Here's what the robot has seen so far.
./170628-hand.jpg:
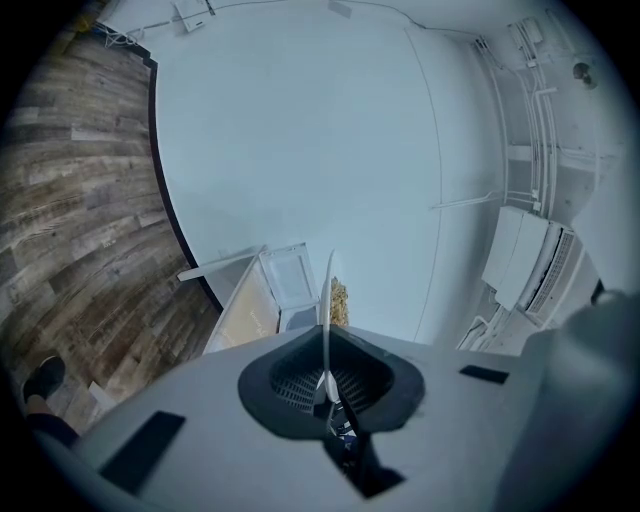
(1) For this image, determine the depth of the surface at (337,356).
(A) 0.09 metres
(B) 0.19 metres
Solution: A
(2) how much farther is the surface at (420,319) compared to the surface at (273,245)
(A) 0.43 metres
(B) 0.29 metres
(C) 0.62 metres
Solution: C
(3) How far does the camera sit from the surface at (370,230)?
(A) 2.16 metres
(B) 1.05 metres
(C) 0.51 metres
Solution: B
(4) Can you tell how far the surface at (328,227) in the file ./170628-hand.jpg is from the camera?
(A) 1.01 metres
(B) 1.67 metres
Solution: A
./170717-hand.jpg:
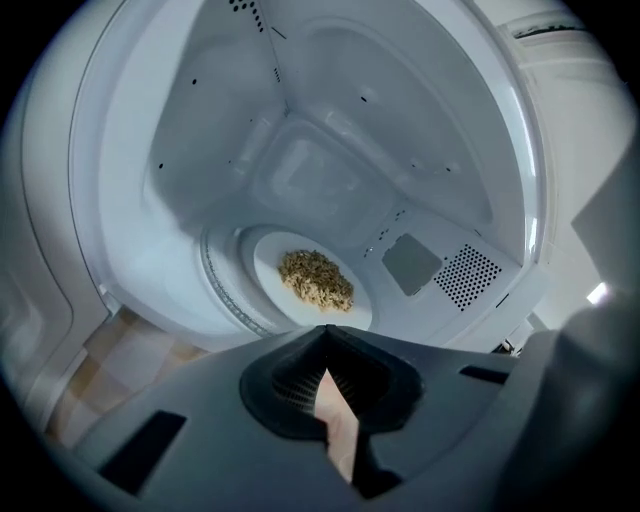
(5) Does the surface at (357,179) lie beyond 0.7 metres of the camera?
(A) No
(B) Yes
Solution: A
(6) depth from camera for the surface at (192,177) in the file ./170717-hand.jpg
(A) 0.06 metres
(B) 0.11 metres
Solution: B
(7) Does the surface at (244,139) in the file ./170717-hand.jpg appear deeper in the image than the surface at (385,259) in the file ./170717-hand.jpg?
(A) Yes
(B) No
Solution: B
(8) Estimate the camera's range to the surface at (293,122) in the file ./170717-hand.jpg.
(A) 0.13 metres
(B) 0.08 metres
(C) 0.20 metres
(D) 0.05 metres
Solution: C
